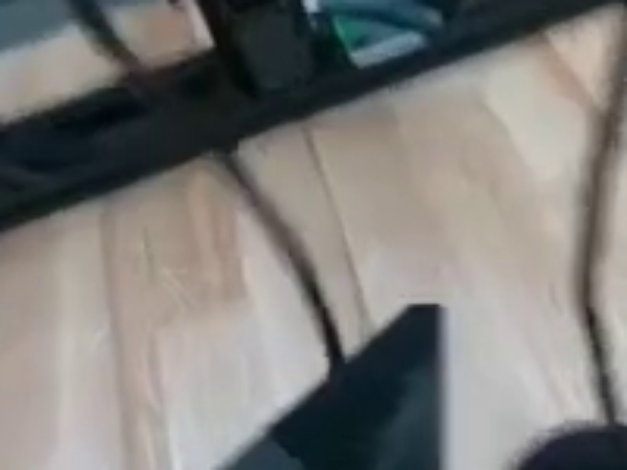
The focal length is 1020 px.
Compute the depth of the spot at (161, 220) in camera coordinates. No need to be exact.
0.50 meters.
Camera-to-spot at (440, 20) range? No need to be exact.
0.52 meters.
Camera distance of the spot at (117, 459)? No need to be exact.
0.40 meters.
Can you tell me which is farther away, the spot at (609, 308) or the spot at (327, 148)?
The spot at (327, 148).
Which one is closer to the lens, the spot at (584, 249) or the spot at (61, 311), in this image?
The spot at (584, 249).
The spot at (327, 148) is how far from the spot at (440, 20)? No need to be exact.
0.09 meters.
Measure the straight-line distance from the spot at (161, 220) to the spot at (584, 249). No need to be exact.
0.21 meters.
